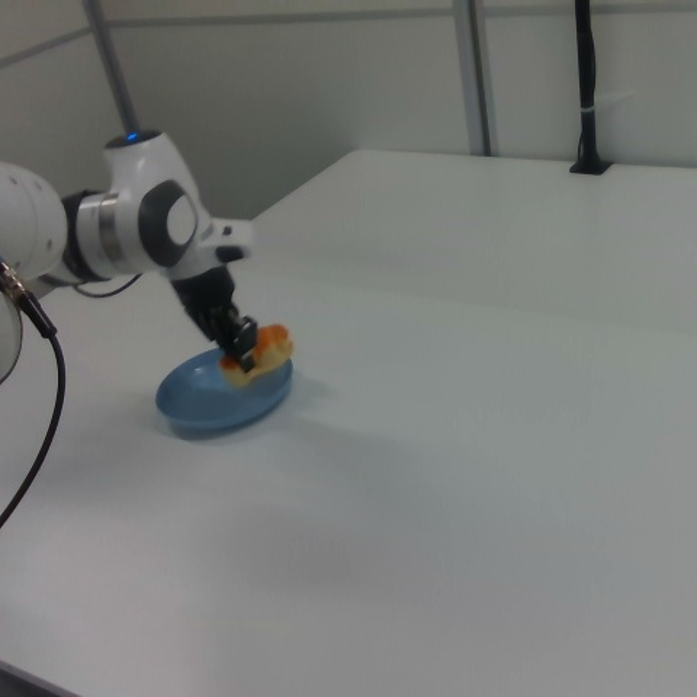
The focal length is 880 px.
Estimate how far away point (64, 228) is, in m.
0.796
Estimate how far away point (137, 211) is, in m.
0.971
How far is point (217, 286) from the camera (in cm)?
114.3
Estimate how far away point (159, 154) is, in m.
1.025
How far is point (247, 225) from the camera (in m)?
1.138
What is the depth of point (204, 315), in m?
1.193
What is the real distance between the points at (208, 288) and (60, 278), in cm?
18.4
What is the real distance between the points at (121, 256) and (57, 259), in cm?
18.3
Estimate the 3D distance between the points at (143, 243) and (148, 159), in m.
0.110
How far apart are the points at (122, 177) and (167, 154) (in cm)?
6.4
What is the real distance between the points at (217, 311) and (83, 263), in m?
0.210
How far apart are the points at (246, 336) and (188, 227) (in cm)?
19.3
